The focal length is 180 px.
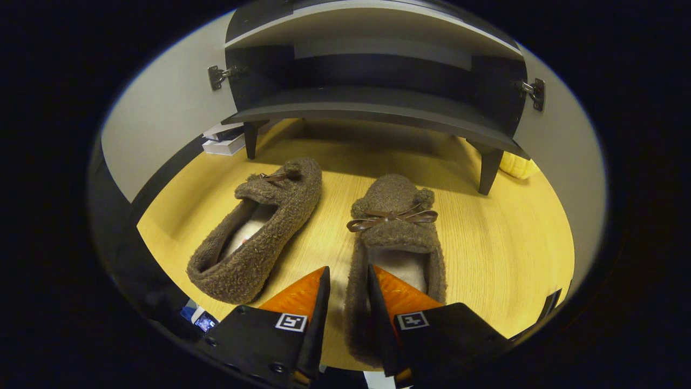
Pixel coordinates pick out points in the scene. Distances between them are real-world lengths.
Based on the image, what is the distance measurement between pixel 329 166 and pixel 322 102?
0.119m

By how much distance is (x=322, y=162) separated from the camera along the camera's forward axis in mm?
290

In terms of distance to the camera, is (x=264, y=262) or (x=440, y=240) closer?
(x=264, y=262)

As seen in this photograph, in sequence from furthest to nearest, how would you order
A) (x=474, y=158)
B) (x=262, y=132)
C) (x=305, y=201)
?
(x=262, y=132) > (x=474, y=158) > (x=305, y=201)

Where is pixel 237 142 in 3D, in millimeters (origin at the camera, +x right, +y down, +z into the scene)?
(-262, -150, 335)

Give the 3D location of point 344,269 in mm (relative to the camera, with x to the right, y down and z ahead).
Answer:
(-2, 85, 165)

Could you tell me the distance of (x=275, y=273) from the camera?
6.26 inches

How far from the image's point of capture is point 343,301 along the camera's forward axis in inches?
5.51

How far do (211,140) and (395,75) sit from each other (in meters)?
0.533

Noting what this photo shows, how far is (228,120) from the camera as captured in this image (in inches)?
8.72

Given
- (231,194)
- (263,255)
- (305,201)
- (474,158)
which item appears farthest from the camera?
(474,158)

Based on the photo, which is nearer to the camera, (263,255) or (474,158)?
(263,255)

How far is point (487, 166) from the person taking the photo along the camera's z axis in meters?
0.207

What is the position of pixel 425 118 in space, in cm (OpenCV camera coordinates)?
(9.0, -10.4, 16.4)

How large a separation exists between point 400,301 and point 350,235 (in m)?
0.116

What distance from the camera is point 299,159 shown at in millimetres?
216

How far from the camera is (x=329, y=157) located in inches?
11.83

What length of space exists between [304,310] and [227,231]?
128mm

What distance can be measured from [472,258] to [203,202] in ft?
1.413

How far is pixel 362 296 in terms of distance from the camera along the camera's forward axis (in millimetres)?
113

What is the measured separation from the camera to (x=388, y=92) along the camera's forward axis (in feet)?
0.905

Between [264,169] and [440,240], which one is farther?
[264,169]

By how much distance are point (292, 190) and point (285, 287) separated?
115 millimetres
